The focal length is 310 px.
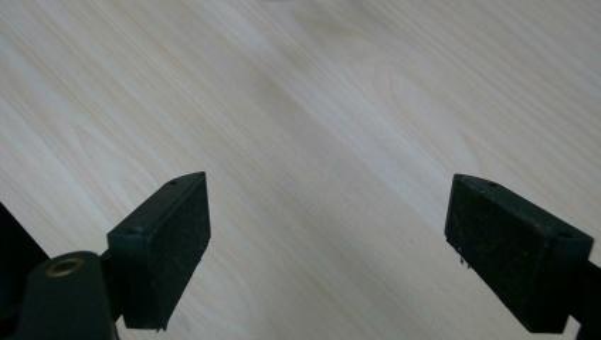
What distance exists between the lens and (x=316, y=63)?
0.238 meters

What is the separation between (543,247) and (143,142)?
225 mm

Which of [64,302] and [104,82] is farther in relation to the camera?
[104,82]

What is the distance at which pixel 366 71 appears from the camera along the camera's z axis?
23.9 centimetres

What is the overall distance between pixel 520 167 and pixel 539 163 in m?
0.015

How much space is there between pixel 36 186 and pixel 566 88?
15.77 inches

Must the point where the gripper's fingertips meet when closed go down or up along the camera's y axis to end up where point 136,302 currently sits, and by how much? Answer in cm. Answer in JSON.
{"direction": "down", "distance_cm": 2.3}

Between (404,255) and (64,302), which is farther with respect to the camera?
(404,255)

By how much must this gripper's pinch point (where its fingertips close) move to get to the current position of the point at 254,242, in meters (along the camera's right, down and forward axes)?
(-0.039, 0.043, 0.094)

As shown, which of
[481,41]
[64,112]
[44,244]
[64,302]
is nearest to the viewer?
[64,302]

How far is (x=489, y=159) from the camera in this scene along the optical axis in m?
0.229

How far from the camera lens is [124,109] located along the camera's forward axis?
22.2 centimetres

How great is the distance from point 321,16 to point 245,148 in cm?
12.5

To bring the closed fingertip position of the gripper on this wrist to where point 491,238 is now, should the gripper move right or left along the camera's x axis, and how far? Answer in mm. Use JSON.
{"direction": "right", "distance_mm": 41}

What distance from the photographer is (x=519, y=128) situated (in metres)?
0.235

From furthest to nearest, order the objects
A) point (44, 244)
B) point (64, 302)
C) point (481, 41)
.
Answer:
1. point (481, 41)
2. point (44, 244)
3. point (64, 302)

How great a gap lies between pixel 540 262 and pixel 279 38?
0.225m

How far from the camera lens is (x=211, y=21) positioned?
24.1cm

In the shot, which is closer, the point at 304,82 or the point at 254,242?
the point at 254,242

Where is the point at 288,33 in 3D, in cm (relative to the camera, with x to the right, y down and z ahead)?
(-0.9, -10.8, 24.3)

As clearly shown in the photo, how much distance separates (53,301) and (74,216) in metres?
0.186

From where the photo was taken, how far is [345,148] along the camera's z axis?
0.224 m

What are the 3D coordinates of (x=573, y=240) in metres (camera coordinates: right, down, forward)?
(0.056, 0.014, 0.062)

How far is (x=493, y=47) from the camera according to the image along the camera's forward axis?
0.819 feet

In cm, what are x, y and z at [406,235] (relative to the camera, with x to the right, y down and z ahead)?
(7.4, 4.6, 21.3)

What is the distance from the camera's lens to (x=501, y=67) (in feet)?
0.807

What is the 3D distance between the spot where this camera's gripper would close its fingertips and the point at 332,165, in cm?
11.0
